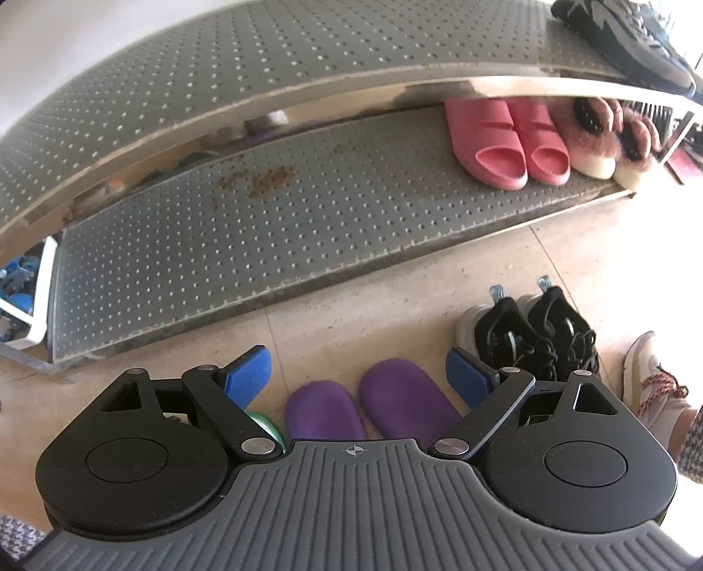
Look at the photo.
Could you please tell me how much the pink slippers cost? I'm sorry, but the price of the pink slippers can't be told from the photo.
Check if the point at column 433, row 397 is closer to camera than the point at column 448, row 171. Yep.
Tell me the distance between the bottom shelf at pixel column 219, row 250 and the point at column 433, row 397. 35.5 cm.
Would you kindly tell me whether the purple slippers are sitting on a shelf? No, the purple slippers are on the floor.
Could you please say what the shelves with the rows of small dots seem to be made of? They seem to be made of perforated or dimpled metal.
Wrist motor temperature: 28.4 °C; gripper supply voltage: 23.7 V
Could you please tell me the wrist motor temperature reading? It is 28.4 °C.
